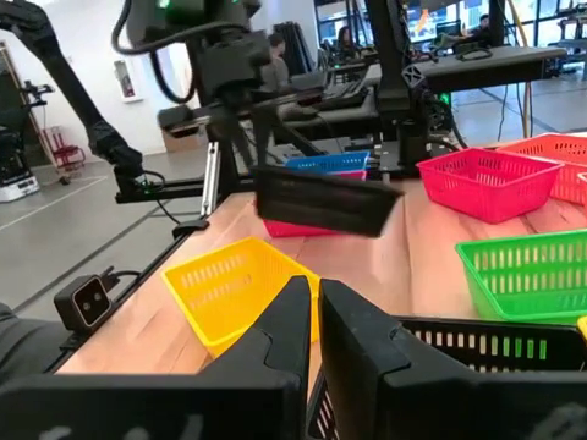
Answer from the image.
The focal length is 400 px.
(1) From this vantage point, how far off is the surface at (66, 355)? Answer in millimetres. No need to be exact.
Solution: ~395 millimetres
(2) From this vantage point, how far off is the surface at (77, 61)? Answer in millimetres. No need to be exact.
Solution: ~4571 millimetres
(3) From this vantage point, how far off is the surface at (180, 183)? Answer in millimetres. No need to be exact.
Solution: ~851 millimetres
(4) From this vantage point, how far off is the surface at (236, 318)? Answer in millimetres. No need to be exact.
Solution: ~414 millimetres
